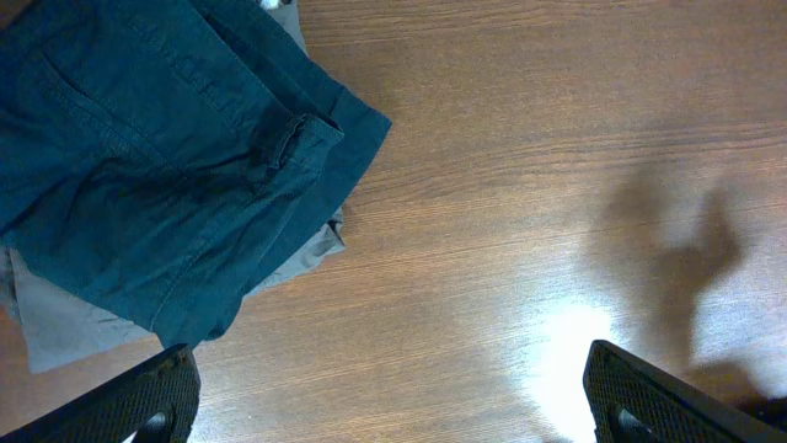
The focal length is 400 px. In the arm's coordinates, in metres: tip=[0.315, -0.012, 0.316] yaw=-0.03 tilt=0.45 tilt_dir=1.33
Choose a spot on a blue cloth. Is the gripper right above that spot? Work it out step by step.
Blue cloth: at (189, 145)
Where the gripper would land: (363, 250)
Error right in the picture: about -0.136 m
Error up in the picture: about 0.089 m
Picture right, in the arm's axes = (cos(yaw), sin(yaw)) = (cos(-0.03), sin(-0.03)) = (1.000, -0.030)
Picture up, in the arm's axes = (-sin(yaw), cos(yaw)) = (0.030, 1.000)
Move = error right * picture right + error up * picture up = -0.136 * (1.000, -0.030) + 0.089 * (0.030, 1.000) = (-0.133, 0.093) m
Goal = tip + move = (0.315, -0.012) + (-0.133, 0.093) = (0.182, 0.081) m
Length of the move = sqrt((-0.133)^2 + 0.093^2) = 0.162 m
Lined up (within 0.02 m)? 0.162 >= 0.02, so no
